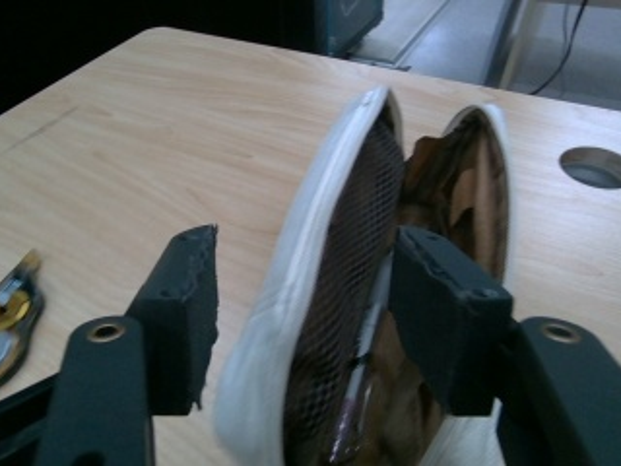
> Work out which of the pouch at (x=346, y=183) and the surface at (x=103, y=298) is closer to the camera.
The pouch at (x=346, y=183), by the look of it.
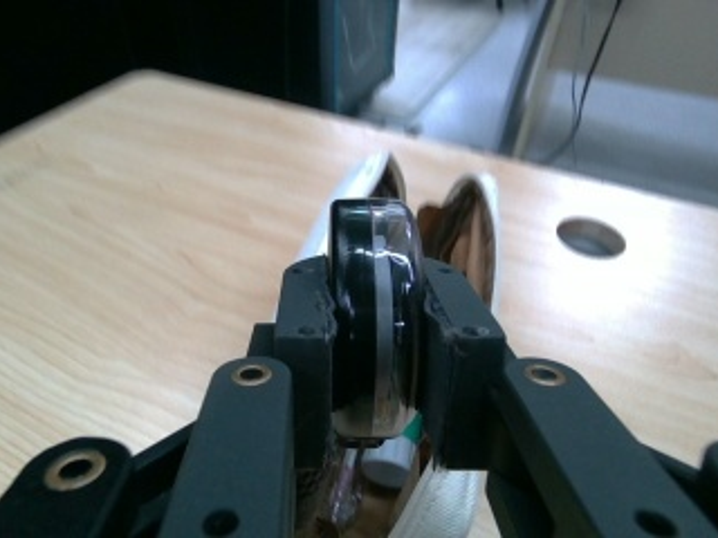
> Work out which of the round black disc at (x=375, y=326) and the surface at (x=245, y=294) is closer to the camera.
The round black disc at (x=375, y=326), by the look of it.
